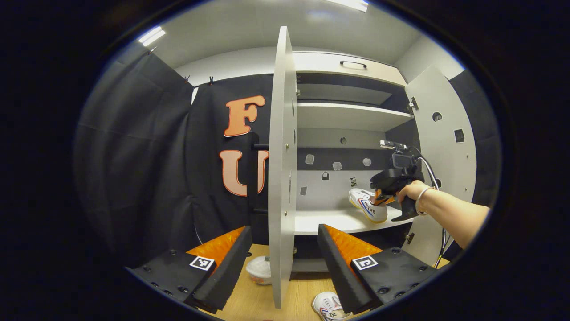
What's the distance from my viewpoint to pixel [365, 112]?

Approximately 44.4 centimeters.

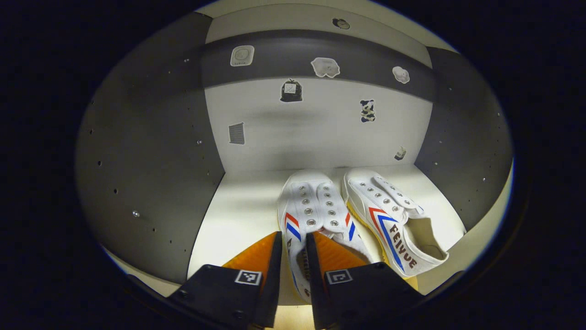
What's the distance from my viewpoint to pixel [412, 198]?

Approximately 21.1 centimeters.

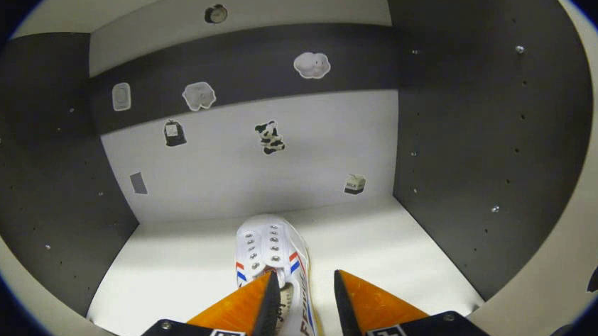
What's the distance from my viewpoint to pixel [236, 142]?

Approximately 32.6 centimeters.

